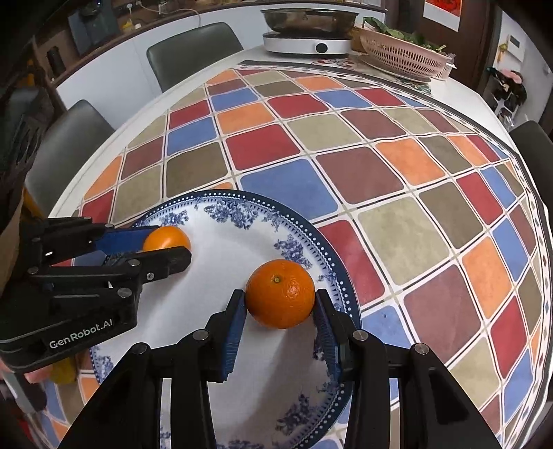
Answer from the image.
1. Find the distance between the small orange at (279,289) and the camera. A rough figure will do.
103 mm
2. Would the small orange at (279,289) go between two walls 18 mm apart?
no
